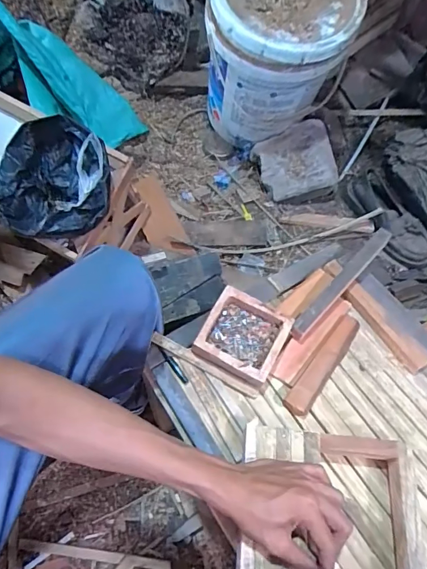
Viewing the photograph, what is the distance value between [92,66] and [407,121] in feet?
2.83

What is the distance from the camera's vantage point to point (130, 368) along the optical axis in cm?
45.8

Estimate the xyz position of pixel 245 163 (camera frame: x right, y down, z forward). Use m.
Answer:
(0.081, -0.317, 1.157)

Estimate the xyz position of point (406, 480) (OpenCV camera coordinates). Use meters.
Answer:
(0.202, 0.208, 0.453)

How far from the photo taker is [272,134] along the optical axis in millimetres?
1101

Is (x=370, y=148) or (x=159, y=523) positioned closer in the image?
(x=159, y=523)

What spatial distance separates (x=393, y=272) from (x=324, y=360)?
0.62 m

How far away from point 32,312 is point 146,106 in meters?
0.94

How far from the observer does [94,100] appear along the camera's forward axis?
111.8cm

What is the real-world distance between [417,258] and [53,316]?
3.038ft

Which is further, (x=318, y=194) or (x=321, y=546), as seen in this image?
(x=318, y=194)

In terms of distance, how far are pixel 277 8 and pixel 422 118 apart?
52.2 cm

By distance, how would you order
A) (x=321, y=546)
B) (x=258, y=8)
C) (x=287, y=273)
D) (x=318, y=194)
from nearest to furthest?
(x=321, y=546), (x=287, y=273), (x=258, y=8), (x=318, y=194)

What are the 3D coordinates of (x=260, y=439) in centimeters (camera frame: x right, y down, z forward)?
(5.1, 17.1, 45.8)

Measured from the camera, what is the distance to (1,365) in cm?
33.4

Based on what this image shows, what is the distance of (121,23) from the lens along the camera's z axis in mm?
1225

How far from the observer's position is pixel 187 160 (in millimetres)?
1157

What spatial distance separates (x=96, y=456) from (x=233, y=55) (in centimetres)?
81.1

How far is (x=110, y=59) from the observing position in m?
1.19

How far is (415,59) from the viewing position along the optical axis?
1.25 m

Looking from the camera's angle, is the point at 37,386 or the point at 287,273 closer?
the point at 37,386

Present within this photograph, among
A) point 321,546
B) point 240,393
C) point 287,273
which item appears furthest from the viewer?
point 287,273

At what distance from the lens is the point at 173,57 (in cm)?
118.9
